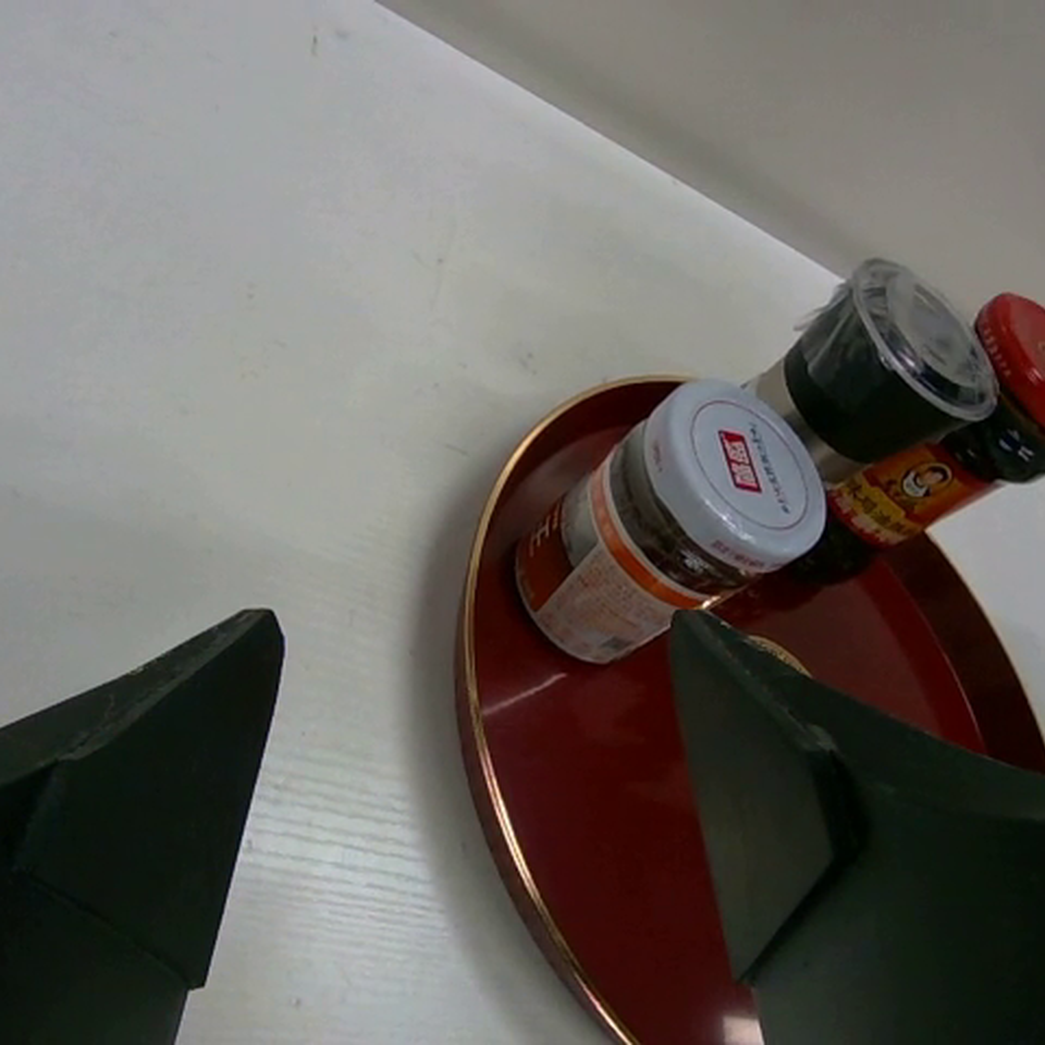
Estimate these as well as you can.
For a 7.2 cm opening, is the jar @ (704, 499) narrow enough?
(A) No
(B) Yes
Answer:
B
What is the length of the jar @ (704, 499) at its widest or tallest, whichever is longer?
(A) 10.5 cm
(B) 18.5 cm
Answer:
A
